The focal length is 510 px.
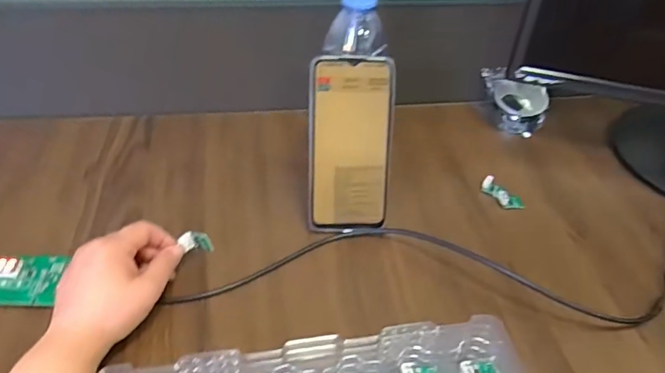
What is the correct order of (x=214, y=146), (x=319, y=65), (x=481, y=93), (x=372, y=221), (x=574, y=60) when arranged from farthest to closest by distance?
(x=574, y=60), (x=481, y=93), (x=214, y=146), (x=372, y=221), (x=319, y=65)

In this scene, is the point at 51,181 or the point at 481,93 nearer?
the point at 51,181

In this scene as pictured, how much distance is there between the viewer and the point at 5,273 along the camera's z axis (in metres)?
0.418

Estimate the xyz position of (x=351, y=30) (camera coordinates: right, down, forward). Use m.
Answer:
(0.017, -0.141, 0.459)

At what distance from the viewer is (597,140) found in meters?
0.630

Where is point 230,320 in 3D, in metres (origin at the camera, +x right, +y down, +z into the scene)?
(-0.084, 0.110, 0.417)

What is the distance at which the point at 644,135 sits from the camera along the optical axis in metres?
0.644

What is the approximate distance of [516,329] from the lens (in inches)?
16.94

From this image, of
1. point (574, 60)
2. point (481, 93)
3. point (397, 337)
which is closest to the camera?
point (397, 337)

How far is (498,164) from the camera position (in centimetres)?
58.9

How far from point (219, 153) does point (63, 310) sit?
250 mm

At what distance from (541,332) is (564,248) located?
0.107m

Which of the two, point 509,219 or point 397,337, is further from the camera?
point 509,219

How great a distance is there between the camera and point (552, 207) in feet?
1.789

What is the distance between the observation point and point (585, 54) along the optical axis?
1.031 metres

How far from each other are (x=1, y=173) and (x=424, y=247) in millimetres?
427

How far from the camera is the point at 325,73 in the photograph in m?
0.449

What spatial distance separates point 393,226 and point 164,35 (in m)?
0.414

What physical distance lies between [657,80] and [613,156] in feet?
1.412

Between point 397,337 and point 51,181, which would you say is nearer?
point 397,337

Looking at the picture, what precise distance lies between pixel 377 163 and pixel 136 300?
23.8 cm

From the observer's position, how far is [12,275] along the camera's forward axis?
0.419 meters

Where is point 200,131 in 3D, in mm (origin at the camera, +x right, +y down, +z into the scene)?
(-154, -65, 595)
